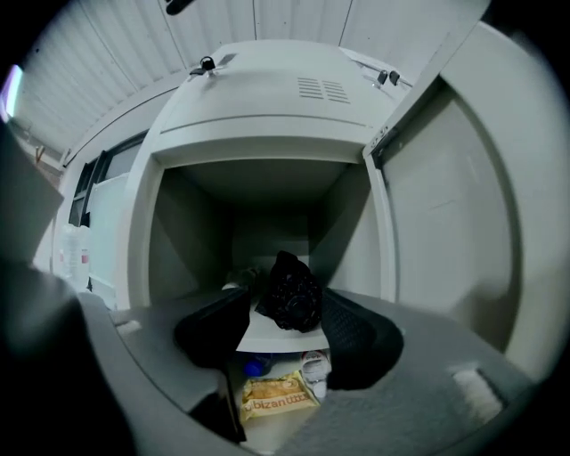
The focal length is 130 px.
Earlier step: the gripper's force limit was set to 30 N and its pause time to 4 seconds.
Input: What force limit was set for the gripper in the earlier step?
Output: The gripper's force limit was set to 30 N.
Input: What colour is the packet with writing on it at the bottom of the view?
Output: Yellow
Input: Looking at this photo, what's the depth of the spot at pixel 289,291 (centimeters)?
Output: Around 15 cm.
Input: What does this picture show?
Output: A gripper holds a dark, bunched-up item in front of a pale metal locker, with a snack packet and other small things below.
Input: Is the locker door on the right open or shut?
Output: Open
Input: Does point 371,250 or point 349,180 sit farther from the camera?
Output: Point 349,180.
